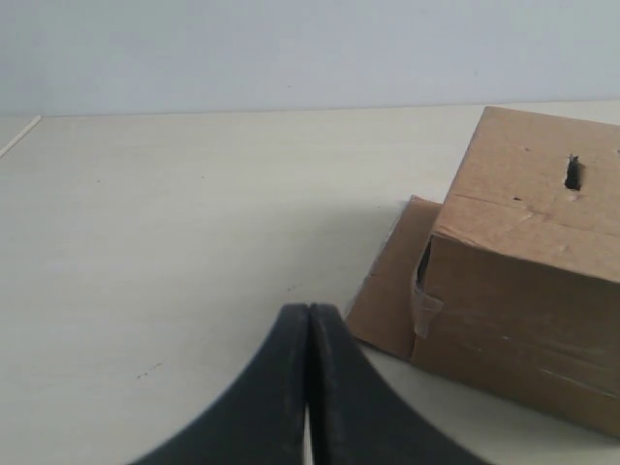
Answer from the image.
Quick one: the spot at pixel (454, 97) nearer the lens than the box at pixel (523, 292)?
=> no
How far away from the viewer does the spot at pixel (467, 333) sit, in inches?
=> I'd estimate 11.4 in.
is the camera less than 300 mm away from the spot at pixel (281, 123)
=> no
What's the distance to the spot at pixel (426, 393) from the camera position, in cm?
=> About 30.6 cm from the camera.
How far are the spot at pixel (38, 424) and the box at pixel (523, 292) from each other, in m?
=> Estimated: 0.297 m.
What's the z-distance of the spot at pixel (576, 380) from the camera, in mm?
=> I'd estimate 276 mm.
